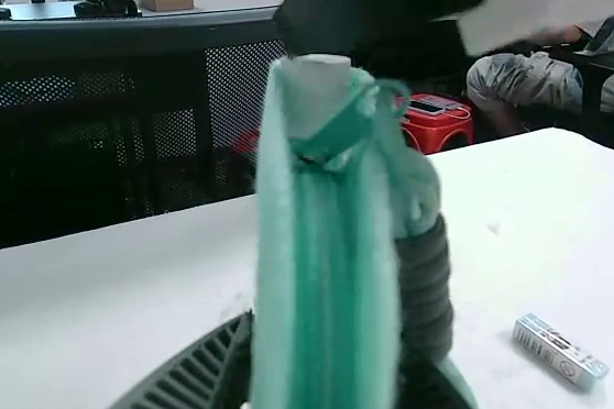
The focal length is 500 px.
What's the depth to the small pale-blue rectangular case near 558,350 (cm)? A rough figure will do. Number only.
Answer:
34
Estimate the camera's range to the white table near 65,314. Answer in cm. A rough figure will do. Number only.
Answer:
38
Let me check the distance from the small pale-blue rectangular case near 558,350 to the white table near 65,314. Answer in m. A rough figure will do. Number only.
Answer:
0.36
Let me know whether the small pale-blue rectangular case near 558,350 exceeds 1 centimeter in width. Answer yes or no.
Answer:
yes
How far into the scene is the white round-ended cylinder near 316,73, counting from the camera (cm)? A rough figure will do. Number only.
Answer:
12
